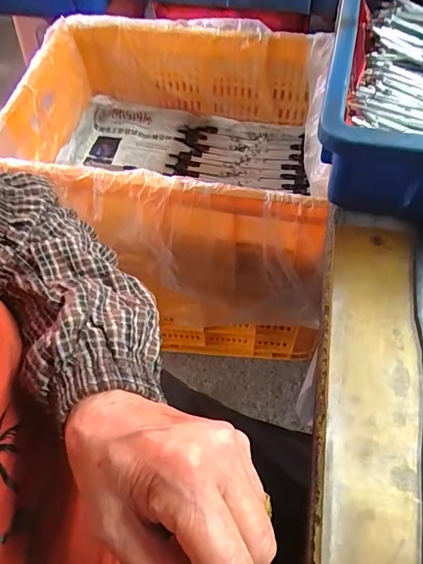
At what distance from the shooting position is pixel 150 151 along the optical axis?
31.69 inches

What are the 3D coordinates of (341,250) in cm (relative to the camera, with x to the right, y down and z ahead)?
(9.4, -2.3, 31.4)

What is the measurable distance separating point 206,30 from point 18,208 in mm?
542

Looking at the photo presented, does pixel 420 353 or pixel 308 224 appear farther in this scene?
pixel 308 224

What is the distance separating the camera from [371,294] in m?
0.288

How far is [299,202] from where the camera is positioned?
0.500 metres

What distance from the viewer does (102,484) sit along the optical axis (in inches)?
6.87

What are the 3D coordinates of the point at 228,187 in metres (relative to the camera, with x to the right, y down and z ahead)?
(0.020, -0.110, 0.511)

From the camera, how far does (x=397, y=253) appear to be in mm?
308

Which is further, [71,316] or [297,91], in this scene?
[297,91]

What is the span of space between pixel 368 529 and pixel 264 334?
2.130 feet

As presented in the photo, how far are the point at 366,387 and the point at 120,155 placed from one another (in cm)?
68.7

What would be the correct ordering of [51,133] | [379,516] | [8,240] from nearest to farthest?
[379,516] → [8,240] → [51,133]

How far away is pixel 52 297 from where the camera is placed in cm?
26.0

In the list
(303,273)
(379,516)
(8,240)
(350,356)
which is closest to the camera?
(379,516)

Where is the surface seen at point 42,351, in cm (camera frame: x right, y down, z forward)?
(-9.0, 3.7, 22.7)

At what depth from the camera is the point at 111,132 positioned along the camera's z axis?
2.772 ft

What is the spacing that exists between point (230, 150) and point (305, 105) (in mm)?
146

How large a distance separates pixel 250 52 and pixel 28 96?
34.6cm

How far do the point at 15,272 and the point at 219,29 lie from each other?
582 millimetres

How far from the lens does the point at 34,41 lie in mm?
990

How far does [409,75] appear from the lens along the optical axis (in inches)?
15.19
